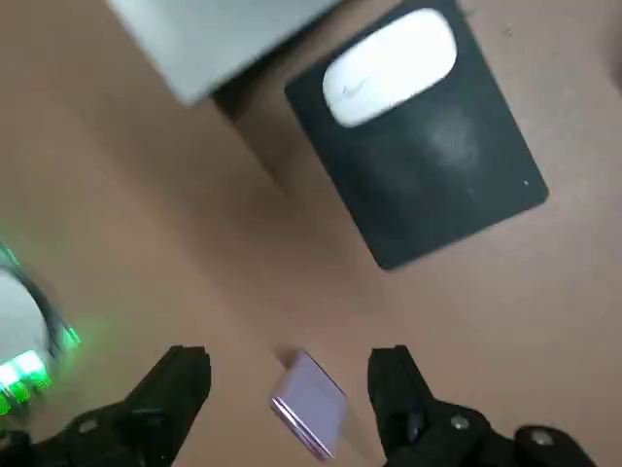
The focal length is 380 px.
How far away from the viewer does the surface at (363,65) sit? about 13.0 in
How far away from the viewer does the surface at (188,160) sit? about 16.0 in
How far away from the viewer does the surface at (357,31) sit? about 13.1 in
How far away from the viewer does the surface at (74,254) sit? about 18.8 in
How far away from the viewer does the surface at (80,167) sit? about 17.5 in
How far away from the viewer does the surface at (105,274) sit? about 18.6 in
